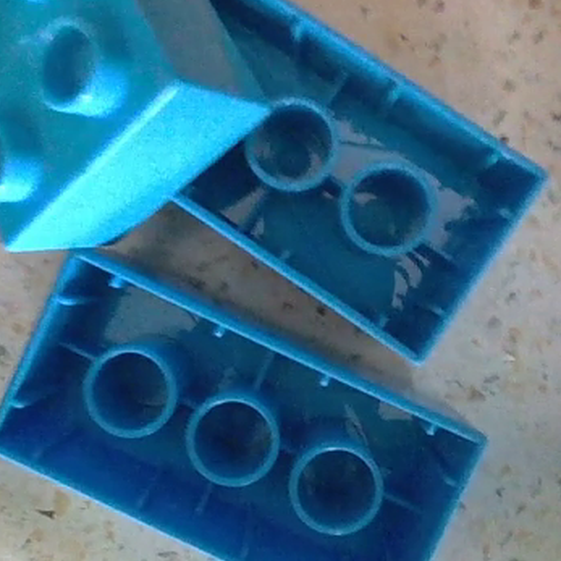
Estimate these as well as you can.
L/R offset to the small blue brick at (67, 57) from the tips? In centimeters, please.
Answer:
Close to 2.3 cm left.
